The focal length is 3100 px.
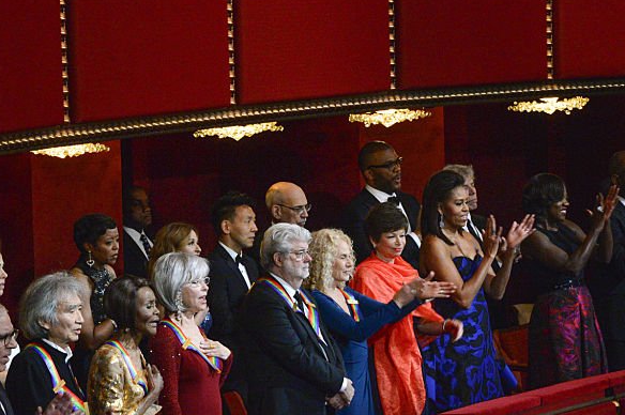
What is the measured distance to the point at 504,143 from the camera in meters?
18.5

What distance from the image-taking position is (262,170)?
1582 centimetres

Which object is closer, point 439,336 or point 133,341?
point 133,341

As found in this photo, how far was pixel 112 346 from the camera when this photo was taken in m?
8.92

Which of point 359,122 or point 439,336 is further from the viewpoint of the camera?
point 359,122

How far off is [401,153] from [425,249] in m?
4.67

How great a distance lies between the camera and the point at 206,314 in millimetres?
10570

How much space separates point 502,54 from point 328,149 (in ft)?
4.37

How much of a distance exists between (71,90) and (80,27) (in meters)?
0.25

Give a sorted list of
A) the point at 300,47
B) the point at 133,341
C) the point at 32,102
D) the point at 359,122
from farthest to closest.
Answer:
the point at 359,122 > the point at 300,47 > the point at 32,102 > the point at 133,341

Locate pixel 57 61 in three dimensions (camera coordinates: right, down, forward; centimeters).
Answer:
(-95, -54, 1150)

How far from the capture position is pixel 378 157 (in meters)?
13.4

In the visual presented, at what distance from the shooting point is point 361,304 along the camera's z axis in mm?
10998

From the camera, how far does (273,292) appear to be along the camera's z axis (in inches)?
406

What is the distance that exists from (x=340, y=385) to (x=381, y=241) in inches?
46.1

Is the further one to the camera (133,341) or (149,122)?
(149,122)

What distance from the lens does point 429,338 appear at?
38.8ft

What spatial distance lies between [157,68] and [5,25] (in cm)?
145

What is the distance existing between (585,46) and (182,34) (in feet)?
12.6

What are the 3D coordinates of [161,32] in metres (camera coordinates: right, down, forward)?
(-0.60, -0.70, 12.36)

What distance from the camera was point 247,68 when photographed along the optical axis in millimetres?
13175

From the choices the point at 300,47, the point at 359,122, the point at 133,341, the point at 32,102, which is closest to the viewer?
the point at 133,341

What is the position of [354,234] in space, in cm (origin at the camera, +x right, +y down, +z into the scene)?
(18, 12, 1343)
